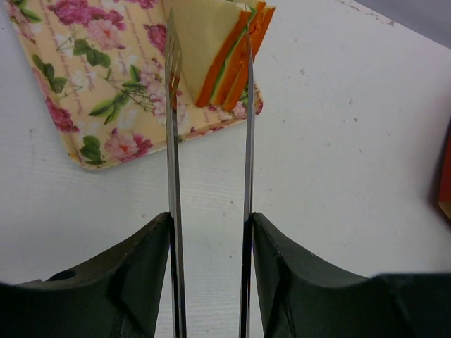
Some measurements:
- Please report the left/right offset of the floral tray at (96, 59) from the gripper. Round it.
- Left 12 centimetres
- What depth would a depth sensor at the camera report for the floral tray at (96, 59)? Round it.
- 27 centimetres
